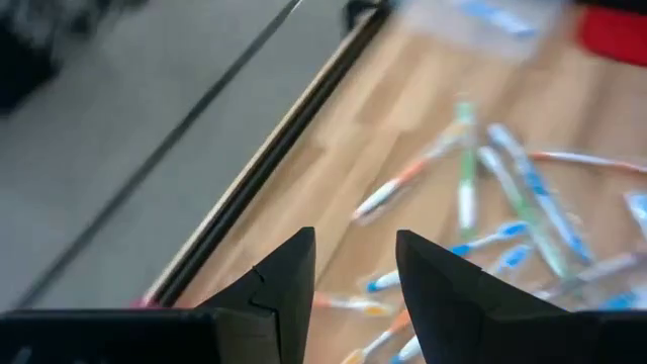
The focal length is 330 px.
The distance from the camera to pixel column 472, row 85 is 18.0 in.
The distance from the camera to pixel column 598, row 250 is 13.1 in.
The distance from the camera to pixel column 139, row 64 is 80.2 in.
